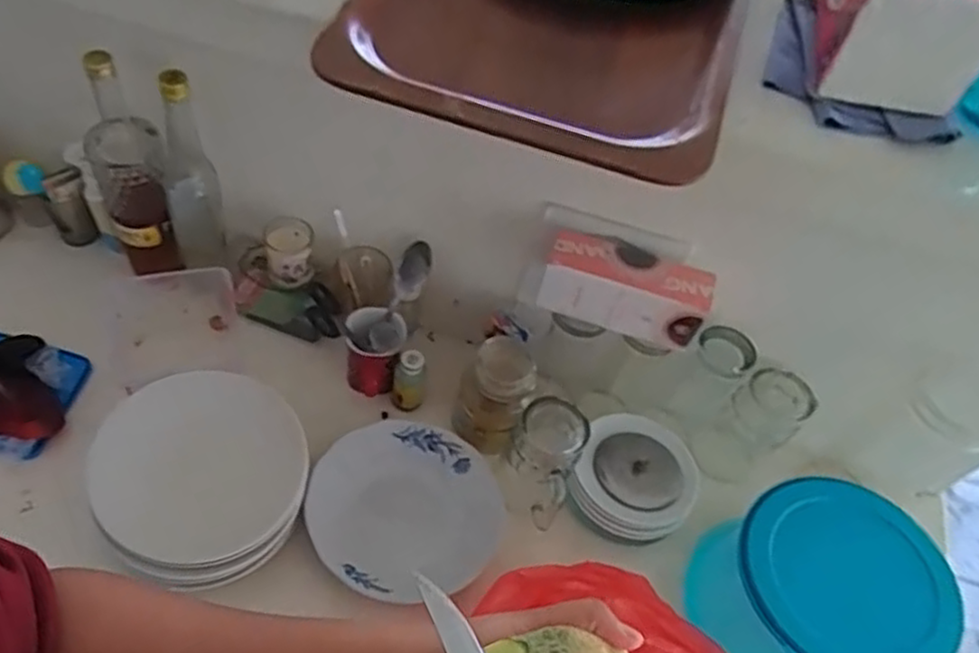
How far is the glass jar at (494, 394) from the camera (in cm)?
77.7
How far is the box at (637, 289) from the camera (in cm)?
69.8
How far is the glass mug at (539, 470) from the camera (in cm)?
75.2
